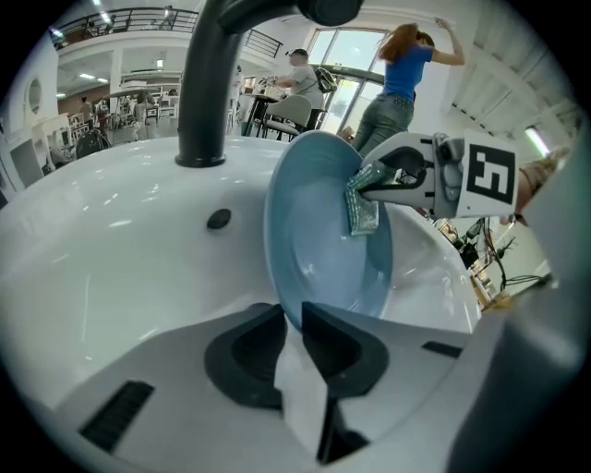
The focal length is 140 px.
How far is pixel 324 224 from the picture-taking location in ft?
0.51

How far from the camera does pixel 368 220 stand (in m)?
0.18

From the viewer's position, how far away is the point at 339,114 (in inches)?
126.14

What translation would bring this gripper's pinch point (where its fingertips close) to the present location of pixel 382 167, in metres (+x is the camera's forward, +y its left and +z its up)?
(0.045, -0.109, 0.143)

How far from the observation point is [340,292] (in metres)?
0.15

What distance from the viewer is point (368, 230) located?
18.9 cm

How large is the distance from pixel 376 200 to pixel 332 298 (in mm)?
138

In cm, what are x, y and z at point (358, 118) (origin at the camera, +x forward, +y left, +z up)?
(295.8, -177.4, 321.9)

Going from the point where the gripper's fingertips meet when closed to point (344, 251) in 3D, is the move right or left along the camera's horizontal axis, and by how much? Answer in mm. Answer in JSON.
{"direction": "right", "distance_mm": 56}

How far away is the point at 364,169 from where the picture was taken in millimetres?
155

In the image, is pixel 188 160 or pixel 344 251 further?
pixel 344 251

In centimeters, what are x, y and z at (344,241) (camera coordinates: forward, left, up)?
(17.2, -6.5, -0.8)

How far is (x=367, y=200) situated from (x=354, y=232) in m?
0.05

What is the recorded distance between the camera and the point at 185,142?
8.3cm

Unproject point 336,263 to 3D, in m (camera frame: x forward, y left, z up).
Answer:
(0.156, -0.049, -0.033)

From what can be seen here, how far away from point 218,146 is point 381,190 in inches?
7.41

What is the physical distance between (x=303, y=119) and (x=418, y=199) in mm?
1577

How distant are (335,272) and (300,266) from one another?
0.158 feet

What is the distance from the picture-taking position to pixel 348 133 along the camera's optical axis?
2.60m

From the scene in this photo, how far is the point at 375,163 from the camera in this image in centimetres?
14.9

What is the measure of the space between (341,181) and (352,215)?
47mm

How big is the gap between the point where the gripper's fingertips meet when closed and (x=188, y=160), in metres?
0.15
